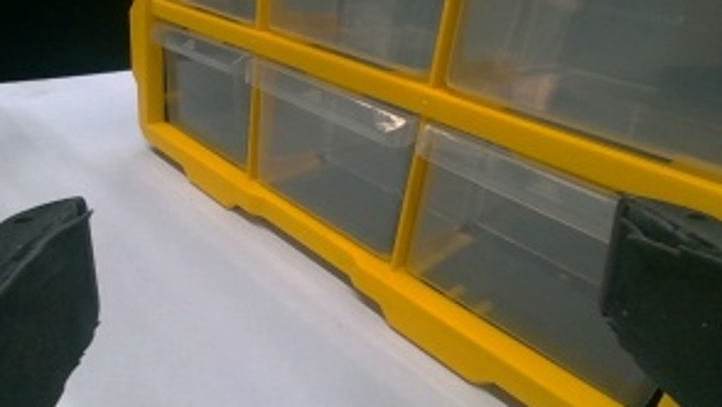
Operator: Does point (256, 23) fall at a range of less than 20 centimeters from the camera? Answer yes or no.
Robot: no
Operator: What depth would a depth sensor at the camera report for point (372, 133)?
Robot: 25.3 centimeters
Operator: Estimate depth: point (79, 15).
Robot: 61.9 centimeters
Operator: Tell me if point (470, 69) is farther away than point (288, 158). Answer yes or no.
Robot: no
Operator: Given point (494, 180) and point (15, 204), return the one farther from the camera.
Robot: point (15, 204)
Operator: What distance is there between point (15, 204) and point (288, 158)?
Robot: 18.1 centimeters
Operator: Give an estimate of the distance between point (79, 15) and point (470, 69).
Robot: 58.6 centimeters
